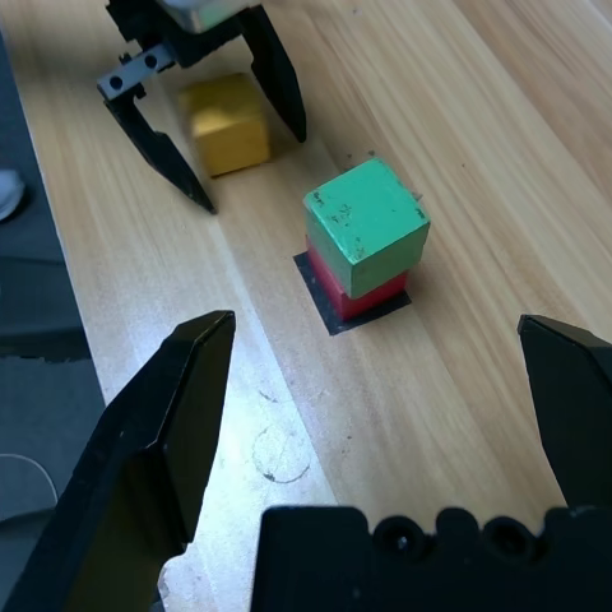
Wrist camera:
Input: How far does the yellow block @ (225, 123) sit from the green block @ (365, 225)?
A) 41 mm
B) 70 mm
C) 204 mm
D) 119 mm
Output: D) 119 mm
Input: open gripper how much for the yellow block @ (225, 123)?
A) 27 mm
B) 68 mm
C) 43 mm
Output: C) 43 mm
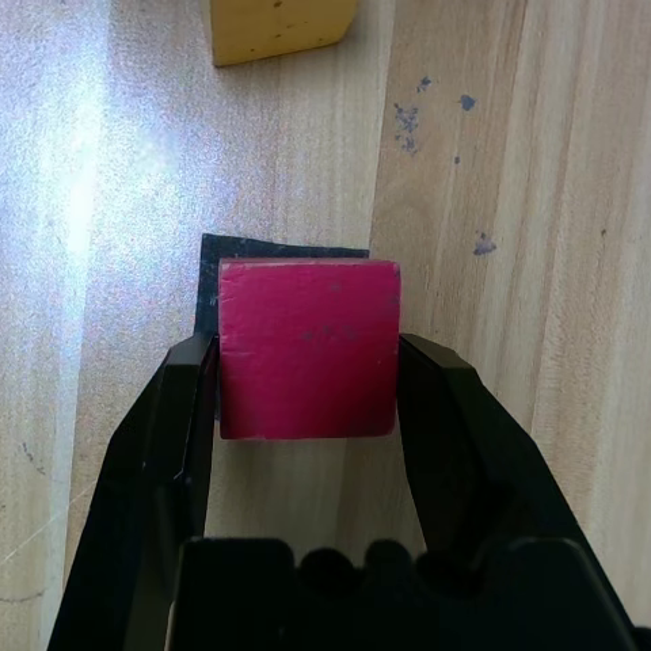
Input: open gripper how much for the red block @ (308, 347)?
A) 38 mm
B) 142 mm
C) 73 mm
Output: A) 38 mm
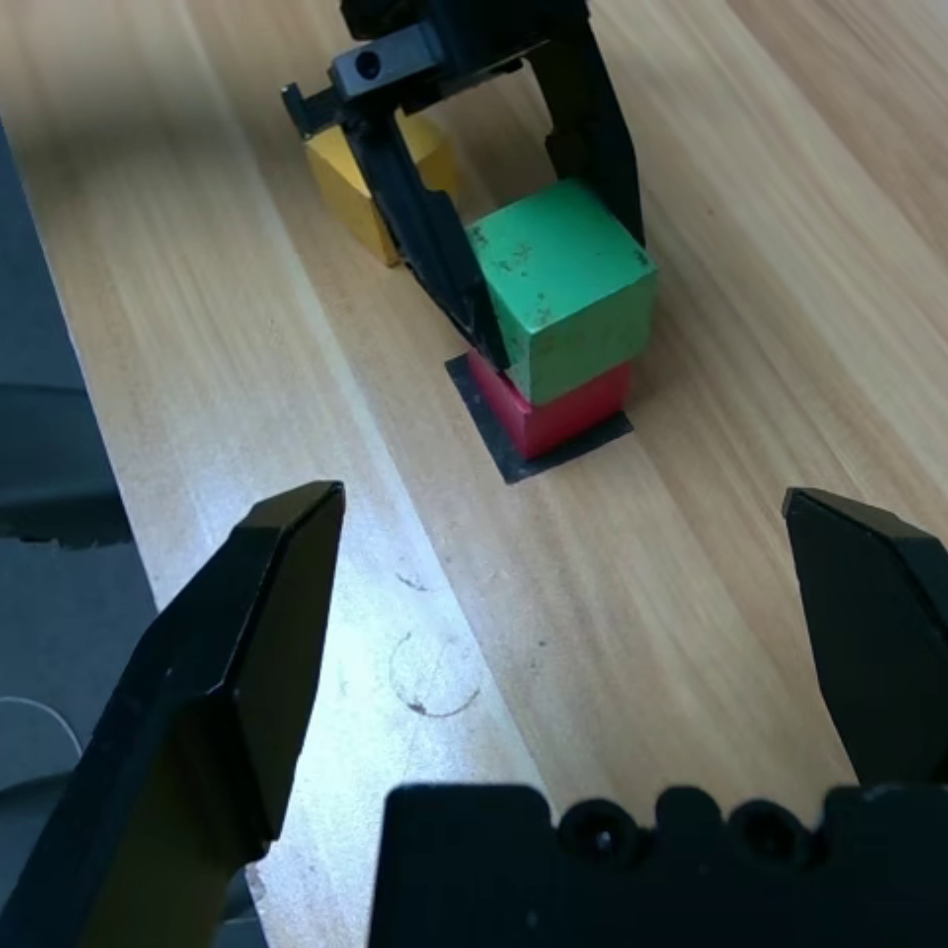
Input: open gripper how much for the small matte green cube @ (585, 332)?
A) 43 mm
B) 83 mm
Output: A) 43 mm
